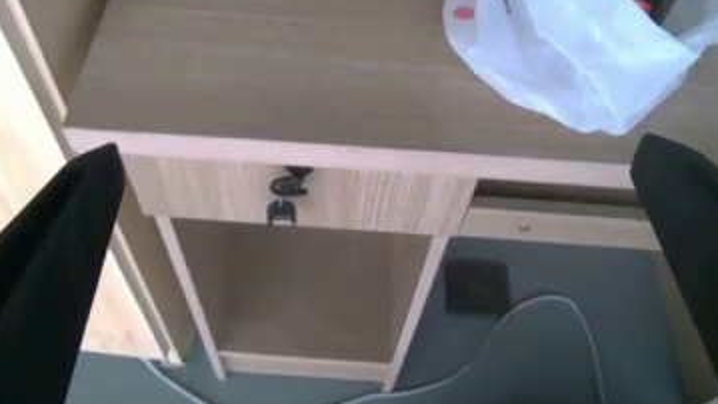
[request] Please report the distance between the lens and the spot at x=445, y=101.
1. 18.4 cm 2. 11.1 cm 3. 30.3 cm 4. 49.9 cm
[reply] 4.
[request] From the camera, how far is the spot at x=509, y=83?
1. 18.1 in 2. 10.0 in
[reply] 1.
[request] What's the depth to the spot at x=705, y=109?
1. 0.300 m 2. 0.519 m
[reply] 2.
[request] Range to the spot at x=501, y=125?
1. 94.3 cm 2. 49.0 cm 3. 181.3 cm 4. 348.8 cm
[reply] 2.
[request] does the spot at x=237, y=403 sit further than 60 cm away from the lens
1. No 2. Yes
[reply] 2.
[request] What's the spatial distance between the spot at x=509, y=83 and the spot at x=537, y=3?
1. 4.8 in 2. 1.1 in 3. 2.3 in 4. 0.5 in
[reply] 3.
